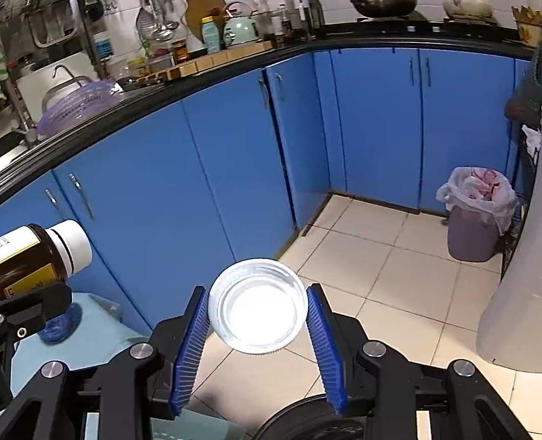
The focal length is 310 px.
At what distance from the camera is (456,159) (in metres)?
1.068

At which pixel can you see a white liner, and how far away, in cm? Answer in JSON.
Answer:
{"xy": [459, 191], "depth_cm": 93.5}

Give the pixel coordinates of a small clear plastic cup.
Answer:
(257, 306)

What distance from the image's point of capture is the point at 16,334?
90mm

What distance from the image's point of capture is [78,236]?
0.146m

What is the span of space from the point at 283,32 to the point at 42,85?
116.7cm

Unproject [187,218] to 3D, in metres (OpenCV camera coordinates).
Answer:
(-0.234, -0.003, 0.838)

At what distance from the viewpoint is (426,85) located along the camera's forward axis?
0.970 metres

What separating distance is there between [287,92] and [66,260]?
1065 millimetres

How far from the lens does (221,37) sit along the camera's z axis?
1.317 meters

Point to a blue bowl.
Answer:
(61, 323)

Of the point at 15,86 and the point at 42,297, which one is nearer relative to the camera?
the point at 42,297

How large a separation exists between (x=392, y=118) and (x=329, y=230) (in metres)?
0.567

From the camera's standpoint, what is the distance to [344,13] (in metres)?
1.409

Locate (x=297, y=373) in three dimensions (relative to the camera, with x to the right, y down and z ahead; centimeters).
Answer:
(8.4, 46.7, 85.2)

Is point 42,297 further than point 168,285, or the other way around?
point 168,285

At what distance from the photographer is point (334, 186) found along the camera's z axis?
5.056 ft

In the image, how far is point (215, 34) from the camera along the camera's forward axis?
1297mm

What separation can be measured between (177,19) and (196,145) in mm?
835

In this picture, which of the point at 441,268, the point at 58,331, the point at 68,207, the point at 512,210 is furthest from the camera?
the point at 441,268
